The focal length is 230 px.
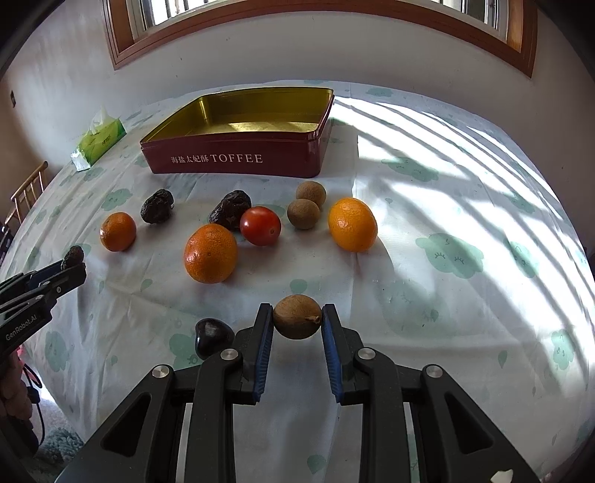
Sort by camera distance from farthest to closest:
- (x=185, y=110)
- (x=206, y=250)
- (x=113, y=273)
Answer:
1. (x=185, y=110)
2. (x=113, y=273)
3. (x=206, y=250)

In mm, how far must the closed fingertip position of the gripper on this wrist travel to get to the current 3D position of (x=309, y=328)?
20

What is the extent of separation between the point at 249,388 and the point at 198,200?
0.657 ft

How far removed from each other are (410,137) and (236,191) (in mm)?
271

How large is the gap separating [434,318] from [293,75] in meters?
0.72

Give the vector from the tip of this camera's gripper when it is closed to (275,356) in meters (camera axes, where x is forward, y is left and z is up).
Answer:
(0.001, 0.014, -0.027)

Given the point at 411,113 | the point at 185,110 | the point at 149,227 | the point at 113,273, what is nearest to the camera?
the point at 113,273

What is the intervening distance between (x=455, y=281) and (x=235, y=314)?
6.64 inches

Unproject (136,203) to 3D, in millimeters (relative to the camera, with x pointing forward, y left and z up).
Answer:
(227, 195, 60)

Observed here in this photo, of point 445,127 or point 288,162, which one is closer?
point 288,162

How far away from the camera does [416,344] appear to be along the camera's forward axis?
0.13 m

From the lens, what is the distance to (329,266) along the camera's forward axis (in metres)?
0.16

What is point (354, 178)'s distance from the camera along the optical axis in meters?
0.22

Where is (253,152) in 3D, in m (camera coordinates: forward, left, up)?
(0.209, 0.042, 0.099)

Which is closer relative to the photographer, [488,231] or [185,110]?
[488,231]

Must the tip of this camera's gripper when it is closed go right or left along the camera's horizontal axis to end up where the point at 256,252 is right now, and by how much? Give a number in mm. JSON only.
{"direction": "left", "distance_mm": 32}

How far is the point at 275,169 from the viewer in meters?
0.22

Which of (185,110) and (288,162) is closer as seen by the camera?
(288,162)

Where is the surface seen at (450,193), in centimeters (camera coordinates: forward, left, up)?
(20.7, -17.2, 6.6)

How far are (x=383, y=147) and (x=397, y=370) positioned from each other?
0.27 m

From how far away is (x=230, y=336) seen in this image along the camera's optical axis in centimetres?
12.5

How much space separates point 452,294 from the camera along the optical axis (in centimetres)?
14.4

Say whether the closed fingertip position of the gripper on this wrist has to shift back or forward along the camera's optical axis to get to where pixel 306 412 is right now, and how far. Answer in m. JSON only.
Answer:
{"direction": "back", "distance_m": 0.020}

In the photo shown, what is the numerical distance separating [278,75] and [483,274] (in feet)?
2.38

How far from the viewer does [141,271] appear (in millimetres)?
170

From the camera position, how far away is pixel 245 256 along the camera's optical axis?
173mm

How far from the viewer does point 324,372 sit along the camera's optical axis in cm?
12.3
